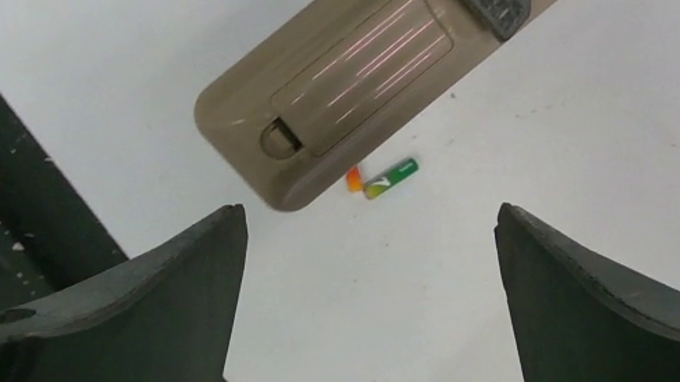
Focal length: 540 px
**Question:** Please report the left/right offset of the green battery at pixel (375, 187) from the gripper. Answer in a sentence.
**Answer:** For the fingers to line up with the green battery at pixel (375, 187), the hand should shift 2 mm right.

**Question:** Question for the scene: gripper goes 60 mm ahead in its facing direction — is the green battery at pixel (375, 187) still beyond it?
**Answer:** yes

